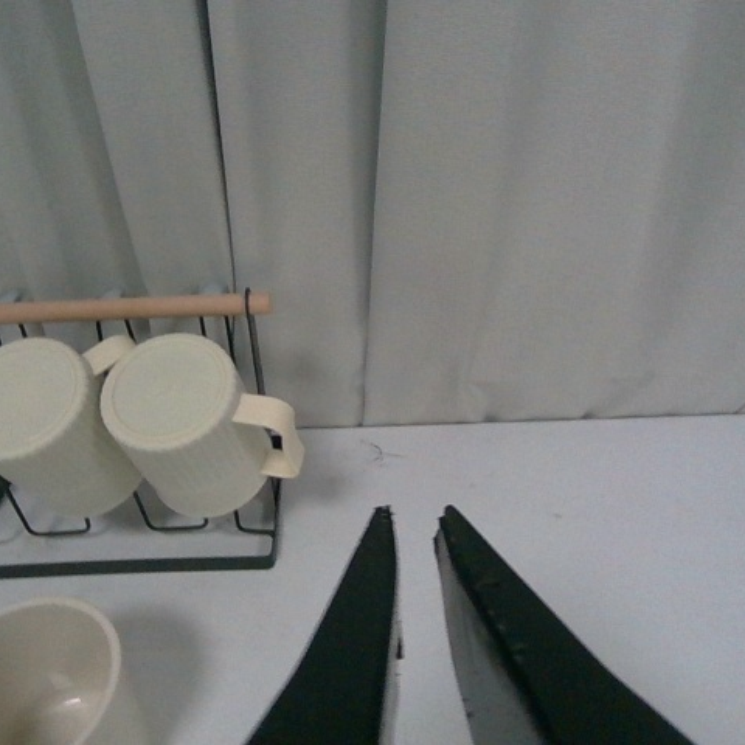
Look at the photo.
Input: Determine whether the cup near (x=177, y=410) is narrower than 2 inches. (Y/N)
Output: N.
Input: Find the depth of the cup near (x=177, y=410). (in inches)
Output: 12.7 inches.
